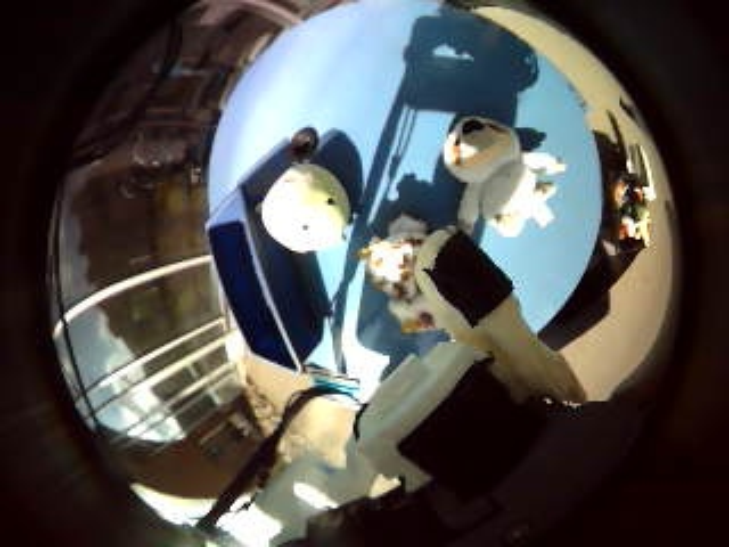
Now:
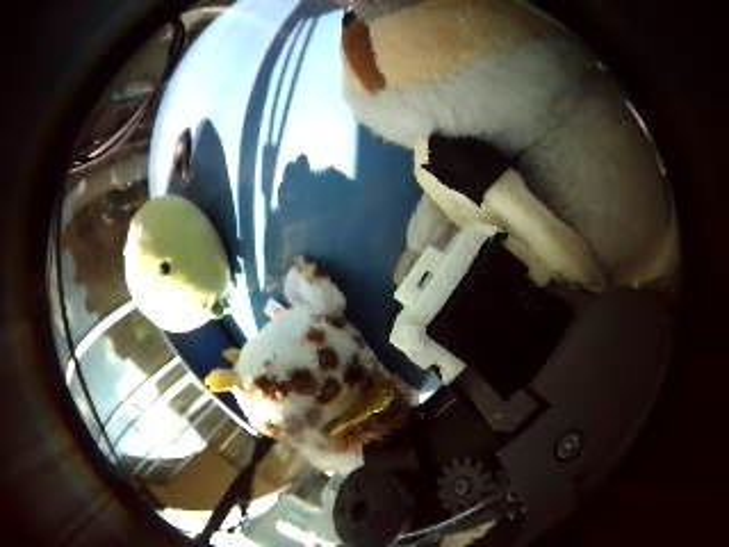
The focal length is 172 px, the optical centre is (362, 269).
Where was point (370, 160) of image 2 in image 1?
[440, 181]
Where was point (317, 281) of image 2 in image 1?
[418, 220]
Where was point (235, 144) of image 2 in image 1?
[370, 155]
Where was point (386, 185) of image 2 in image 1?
[445, 190]
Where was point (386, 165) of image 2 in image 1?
[446, 183]
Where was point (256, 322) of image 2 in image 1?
[343, 260]
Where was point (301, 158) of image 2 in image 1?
[413, 174]
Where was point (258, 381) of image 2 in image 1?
[407, 239]
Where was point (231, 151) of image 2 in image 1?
[365, 157]
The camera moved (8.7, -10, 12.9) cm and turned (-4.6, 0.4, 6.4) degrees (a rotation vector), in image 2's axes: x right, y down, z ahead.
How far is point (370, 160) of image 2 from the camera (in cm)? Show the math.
Same point in image 1: (440, 181)
Lens distortion: too large to triangulate
Depth: about 7.0 cm
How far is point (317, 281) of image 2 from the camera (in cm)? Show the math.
Same point in image 1: (418, 220)
Lens distortion: small
With the camera's turn undone = (418, 220) rotated by (4.6, -0.4, -6.4) degrees = (411, 199)
Parallax in x = 411 - 317 = 94 px
Pixels from centre = 411 - 362 = 49 px
Depth = (focal length * move right - pixels from centre * move ahead) / parallax = (172 * 8.7 - 49 * 12.9) / 94 = (1496.4 - 632.1) / 94 = 864.3 / 94 = 9.2 cm
